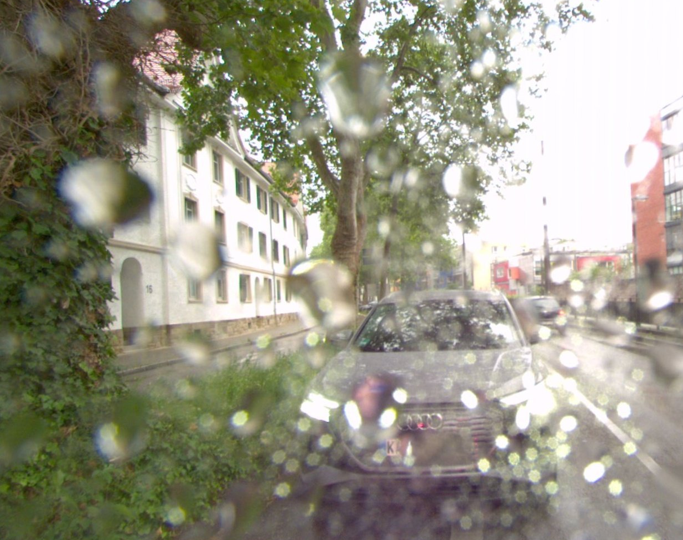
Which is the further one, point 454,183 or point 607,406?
point 454,183

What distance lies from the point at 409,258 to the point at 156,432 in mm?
44007

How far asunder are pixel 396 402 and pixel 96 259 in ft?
8.03

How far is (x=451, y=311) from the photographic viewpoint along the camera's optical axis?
4870mm

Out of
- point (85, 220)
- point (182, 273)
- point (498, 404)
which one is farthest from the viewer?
point (182, 273)

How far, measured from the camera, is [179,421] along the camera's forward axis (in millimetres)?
7108

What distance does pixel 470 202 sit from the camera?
18233 mm

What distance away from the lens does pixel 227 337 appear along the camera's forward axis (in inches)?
1096

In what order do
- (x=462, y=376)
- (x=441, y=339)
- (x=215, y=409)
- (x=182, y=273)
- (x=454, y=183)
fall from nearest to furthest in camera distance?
1. (x=462, y=376)
2. (x=441, y=339)
3. (x=215, y=409)
4. (x=454, y=183)
5. (x=182, y=273)

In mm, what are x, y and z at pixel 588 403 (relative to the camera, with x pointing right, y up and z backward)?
(3651, -1978, -6762)

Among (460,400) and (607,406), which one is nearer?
(460,400)

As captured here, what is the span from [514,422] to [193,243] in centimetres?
2312

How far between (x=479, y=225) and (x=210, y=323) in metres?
13.4

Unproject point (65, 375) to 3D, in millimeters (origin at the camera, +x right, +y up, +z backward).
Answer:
(-1679, -697, -3854)

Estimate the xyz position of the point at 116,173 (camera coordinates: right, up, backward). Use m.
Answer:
(-1.55, 0.69, -4.41)

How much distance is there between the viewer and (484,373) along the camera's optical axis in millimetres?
3661

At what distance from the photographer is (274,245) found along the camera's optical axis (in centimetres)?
3930

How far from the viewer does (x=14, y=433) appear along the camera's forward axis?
3452mm

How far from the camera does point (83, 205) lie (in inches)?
163

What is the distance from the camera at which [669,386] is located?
7.42 meters

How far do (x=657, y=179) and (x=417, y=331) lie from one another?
46197 millimetres

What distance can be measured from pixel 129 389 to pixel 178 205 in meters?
20.9

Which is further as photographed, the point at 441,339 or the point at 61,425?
the point at 441,339
